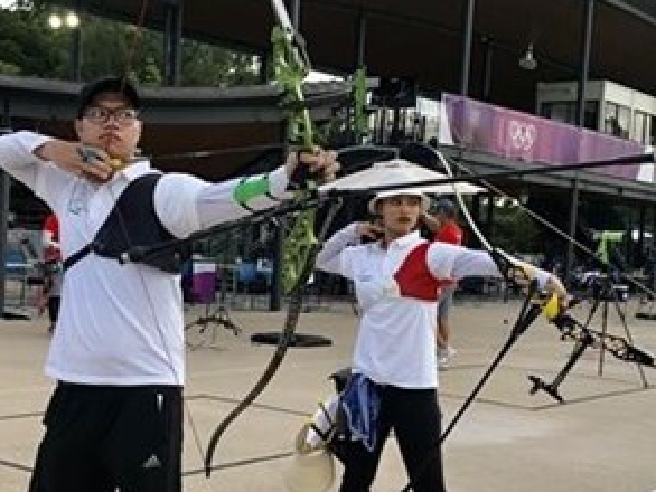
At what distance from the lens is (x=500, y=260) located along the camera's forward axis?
14.1 feet

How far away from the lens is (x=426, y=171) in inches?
158

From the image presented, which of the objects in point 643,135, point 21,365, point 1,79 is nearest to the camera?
point 21,365

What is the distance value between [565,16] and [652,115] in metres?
7.87

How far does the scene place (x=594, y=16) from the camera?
3151 cm

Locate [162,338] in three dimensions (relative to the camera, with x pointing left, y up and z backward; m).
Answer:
(0.49, -0.27, -3.31)

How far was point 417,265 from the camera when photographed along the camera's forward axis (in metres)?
4.61

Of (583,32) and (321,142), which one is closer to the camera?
(321,142)

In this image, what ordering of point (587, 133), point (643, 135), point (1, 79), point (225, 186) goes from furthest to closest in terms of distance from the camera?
point (643, 135) → point (587, 133) → point (1, 79) → point (225, 186)

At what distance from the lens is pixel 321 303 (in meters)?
23.6

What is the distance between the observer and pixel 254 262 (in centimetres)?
2230

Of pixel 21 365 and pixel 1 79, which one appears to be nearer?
pixel 21 365

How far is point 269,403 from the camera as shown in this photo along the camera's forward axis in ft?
31.9

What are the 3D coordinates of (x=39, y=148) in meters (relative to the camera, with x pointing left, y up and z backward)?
(0.90, 0.30, -3.53)

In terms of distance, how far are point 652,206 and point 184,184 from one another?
3677cm

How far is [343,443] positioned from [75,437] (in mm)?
1634

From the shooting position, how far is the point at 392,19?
97.5 ft

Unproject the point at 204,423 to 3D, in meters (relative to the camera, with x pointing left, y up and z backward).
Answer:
(0.95, -1.38, -8.66)

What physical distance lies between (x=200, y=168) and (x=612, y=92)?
16.5m

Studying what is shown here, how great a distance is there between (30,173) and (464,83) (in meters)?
21.2

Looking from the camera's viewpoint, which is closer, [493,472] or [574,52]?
[493,472]

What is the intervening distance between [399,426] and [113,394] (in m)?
1.61

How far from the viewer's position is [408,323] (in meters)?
4.60
